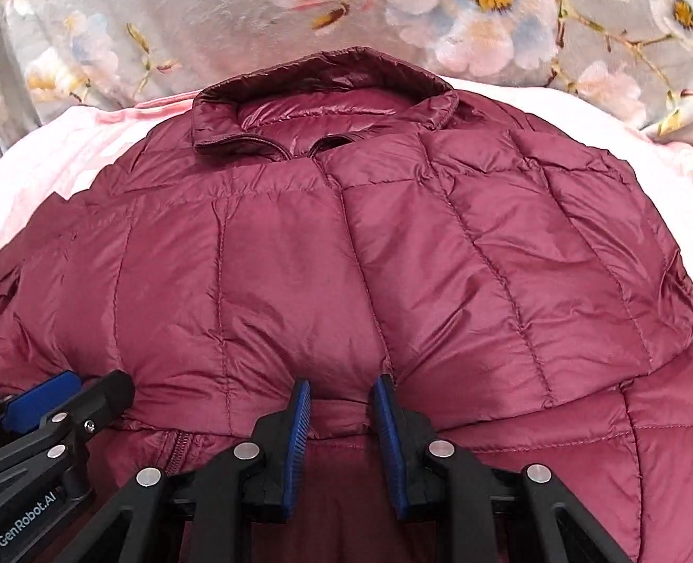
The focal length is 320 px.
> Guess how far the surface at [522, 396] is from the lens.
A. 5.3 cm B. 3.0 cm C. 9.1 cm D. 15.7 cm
C. 9.1 cm
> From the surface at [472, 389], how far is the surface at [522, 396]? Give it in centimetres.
1.8 cm.
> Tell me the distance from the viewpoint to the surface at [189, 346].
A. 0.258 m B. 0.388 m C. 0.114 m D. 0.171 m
C. 0.114 m
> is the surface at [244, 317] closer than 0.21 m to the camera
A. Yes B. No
A. Yes
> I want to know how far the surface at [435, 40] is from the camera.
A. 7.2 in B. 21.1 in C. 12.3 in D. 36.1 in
C. 12.3 in
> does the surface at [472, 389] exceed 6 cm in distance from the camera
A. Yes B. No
A. Yes
